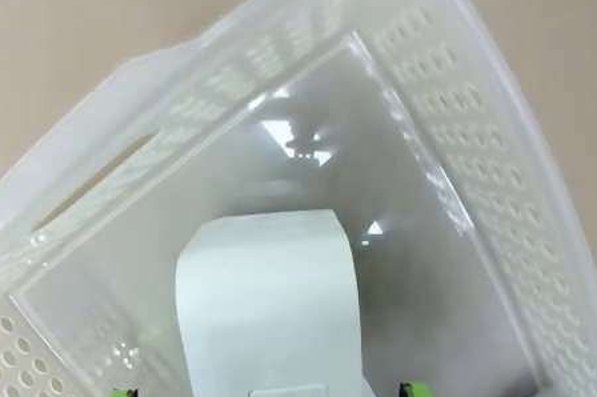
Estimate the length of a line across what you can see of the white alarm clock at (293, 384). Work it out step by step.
Physical size ≈ 4.6 cm
Edge pixels: (193, 393), (363, 379)
Size in pixels = √((363 − 193)² + (393 − 379)²) = 171 px
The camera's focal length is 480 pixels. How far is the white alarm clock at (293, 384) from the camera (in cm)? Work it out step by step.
Depth = focal length × physical size ÷ size in pixels = 480 × 4.6 ÷ 171 = 12.9 cm
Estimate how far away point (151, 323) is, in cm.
20.5
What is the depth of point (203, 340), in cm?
12.3
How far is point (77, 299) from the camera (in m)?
0.206
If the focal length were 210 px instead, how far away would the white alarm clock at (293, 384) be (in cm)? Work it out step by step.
Depth = focal length × physical size ÷ size in pixels = 210 × 4.6 ÷ 171 = 5.6 cm
